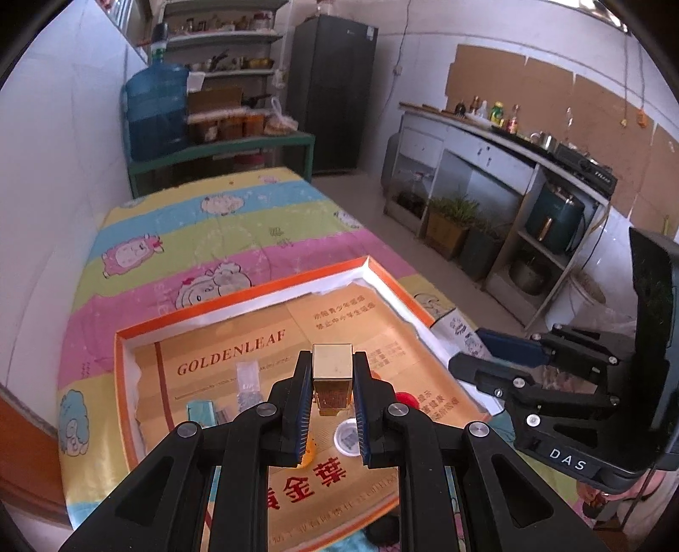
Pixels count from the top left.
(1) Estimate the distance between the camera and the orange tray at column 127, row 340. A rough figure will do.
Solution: Maybe 0.20 metres.
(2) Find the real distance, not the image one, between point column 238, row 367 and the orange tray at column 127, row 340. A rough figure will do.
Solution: I get 0.13 metres.
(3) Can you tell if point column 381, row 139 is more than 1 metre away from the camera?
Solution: yes
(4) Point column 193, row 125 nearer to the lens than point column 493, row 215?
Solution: yes
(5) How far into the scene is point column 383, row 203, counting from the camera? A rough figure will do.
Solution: That's 1.81 metres.
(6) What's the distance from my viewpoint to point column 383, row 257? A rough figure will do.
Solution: The camera is 0.38 metres from point column 383, row 257.
